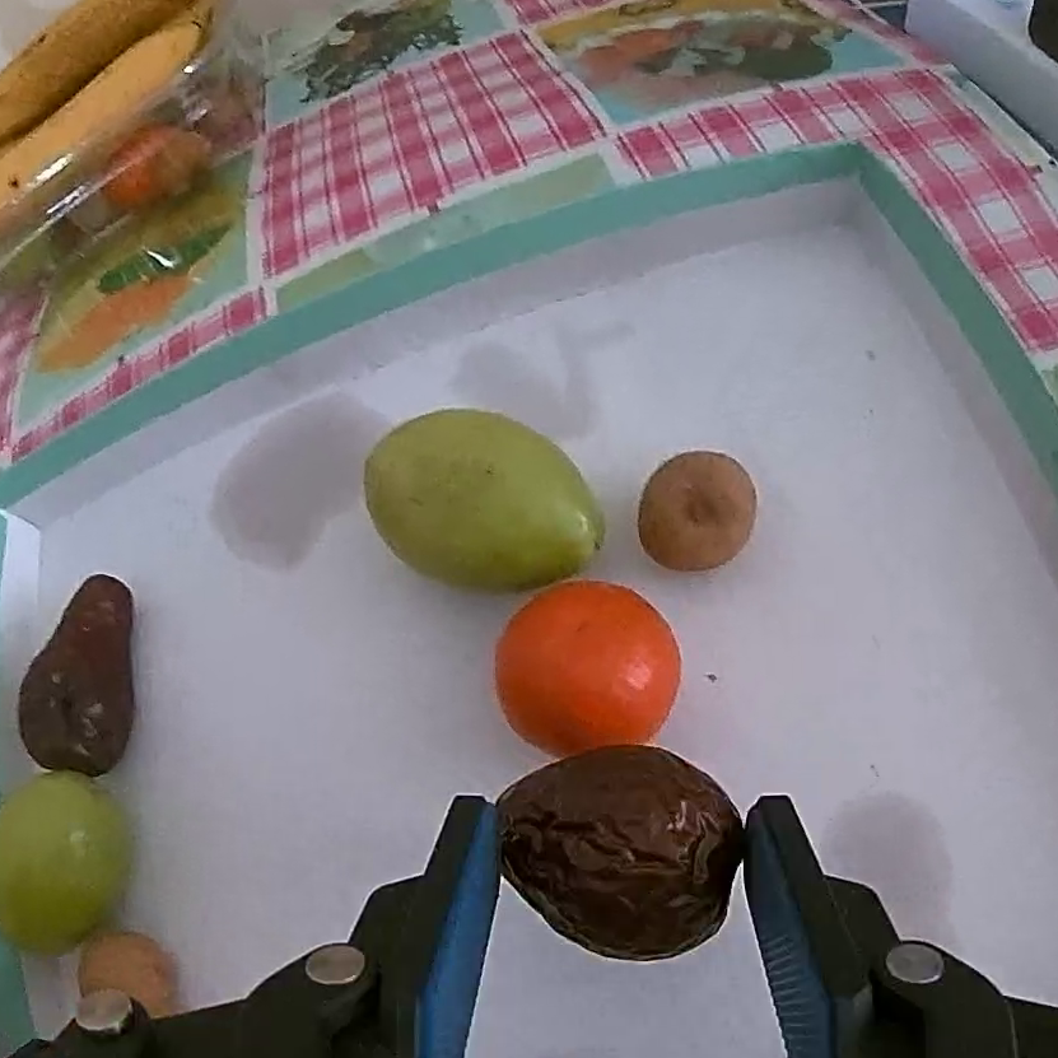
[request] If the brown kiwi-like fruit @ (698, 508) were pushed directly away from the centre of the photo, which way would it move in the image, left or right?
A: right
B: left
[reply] A: right
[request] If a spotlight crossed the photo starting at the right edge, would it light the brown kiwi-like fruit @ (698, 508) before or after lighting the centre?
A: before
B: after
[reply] A: before
